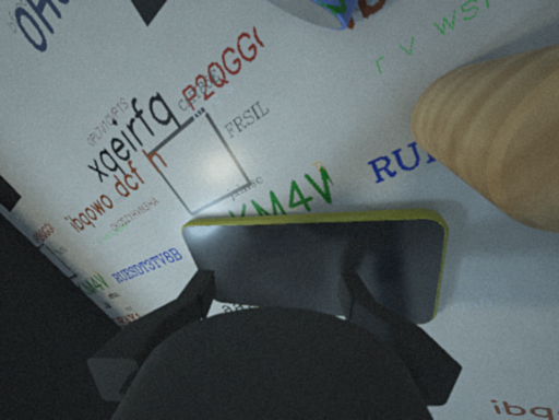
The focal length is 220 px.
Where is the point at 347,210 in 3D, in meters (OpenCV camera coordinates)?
(0.036, 0.000, 0.114)

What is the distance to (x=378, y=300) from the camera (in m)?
0.125

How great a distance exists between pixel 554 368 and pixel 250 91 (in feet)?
0.733

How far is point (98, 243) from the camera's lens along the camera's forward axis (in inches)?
7.75

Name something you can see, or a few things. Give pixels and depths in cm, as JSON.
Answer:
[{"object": "cylinder", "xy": [499, 131], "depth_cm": 3.6}, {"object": "phone", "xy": [318, 256], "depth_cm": 12.3}]

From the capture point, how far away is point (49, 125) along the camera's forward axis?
14.6 centimetres

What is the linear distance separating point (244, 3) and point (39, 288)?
32.2 centimetres

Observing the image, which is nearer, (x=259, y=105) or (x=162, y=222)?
(x=259, y=105)

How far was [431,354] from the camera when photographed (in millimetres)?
70

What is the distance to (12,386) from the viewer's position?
19.4 centimetres

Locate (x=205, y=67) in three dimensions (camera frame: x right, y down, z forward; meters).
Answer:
(-0.034, -0.067, 0.101)

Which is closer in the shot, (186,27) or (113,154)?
(186,27)

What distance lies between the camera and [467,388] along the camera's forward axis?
0.149 m

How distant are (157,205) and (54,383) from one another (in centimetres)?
23.1

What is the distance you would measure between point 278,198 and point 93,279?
0.244m

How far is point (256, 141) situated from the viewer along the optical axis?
0.363ft

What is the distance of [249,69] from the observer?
0.315ft

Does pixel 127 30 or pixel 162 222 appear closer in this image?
pixel 127 30
